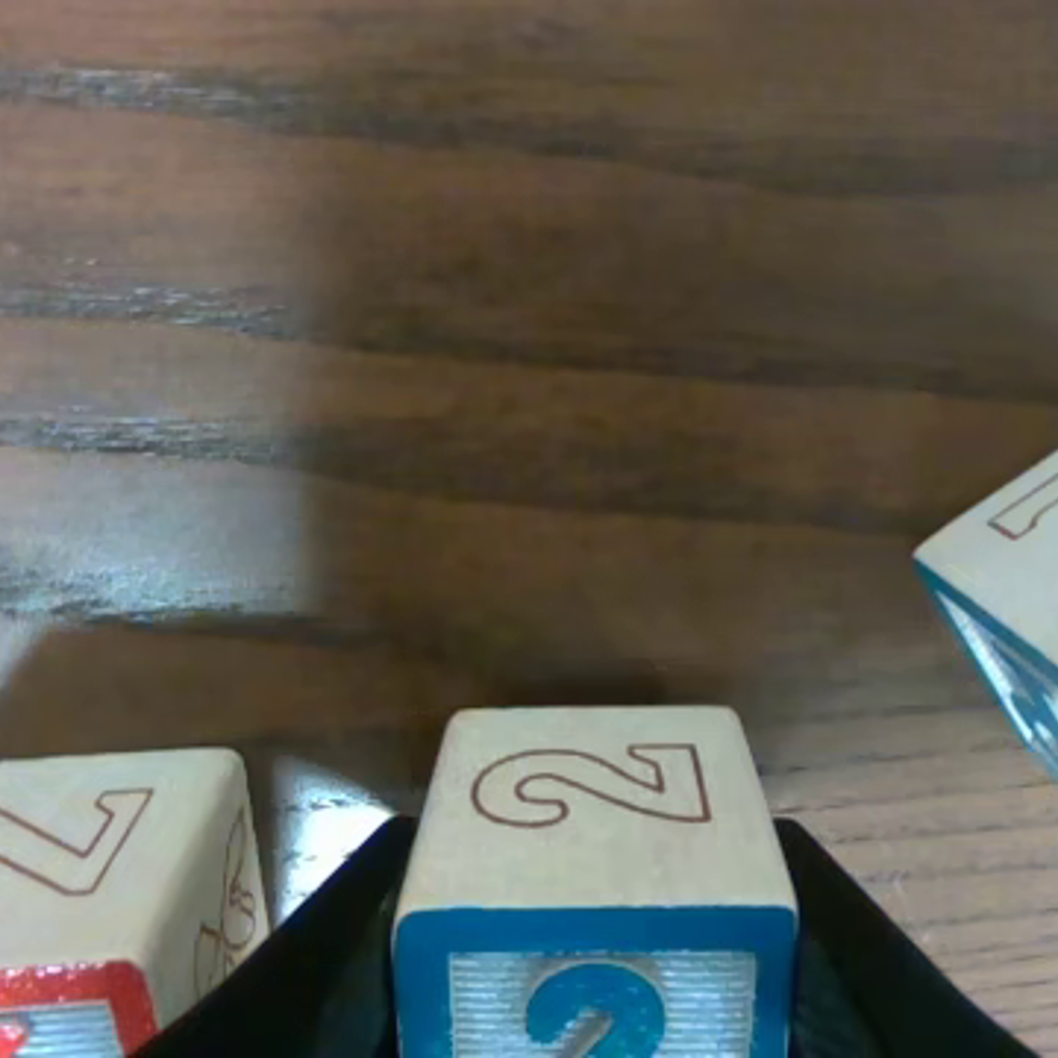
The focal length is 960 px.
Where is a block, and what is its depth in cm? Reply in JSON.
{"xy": [598, 909], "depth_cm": 6.9}
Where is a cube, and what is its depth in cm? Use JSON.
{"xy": [42, 912], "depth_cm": 7.3}
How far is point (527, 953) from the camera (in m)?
0.07
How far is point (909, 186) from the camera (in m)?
0.09
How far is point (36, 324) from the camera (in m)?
0.08
